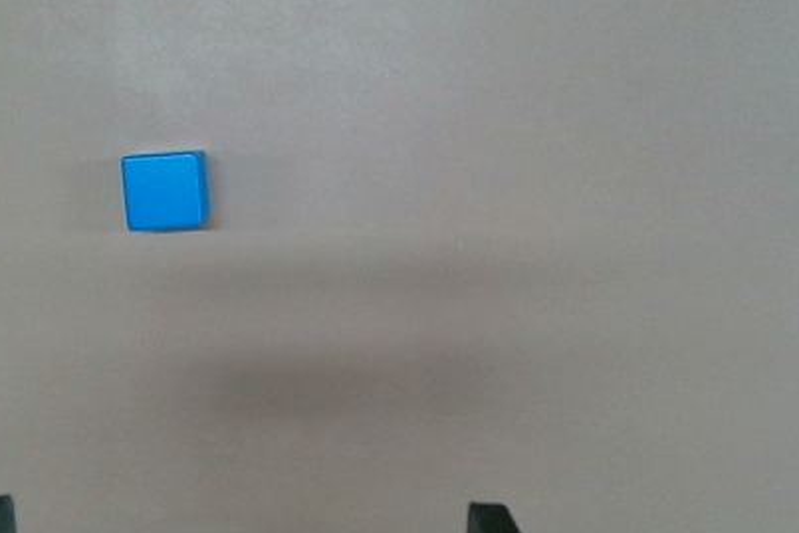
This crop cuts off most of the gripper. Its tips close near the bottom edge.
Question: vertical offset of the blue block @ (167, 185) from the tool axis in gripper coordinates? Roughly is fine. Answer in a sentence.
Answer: Move the gripper 5 cm up.

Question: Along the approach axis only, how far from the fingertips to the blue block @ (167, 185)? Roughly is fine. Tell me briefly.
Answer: 35 cm or so.

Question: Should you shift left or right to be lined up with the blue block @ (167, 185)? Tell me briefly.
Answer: Easy: left.

